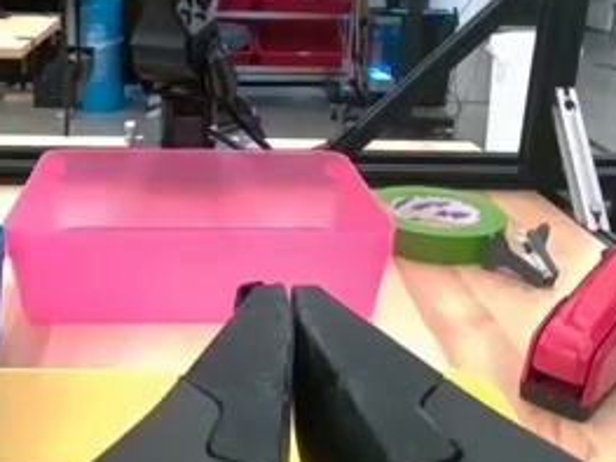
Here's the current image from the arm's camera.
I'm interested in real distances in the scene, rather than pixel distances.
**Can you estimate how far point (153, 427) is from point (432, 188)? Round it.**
around 28 inches

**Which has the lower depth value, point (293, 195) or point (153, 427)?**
point (153, 427)

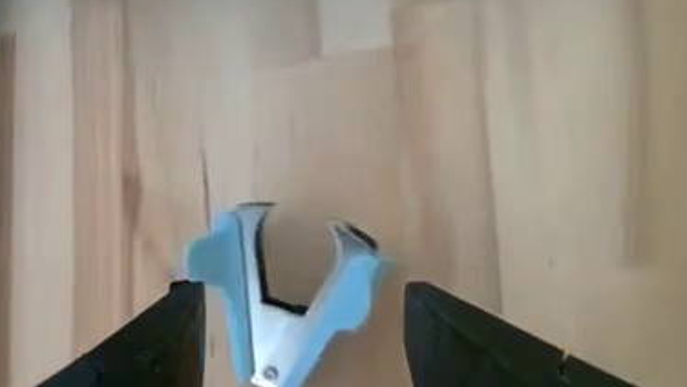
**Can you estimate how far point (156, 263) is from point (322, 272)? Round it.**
around 2 inches

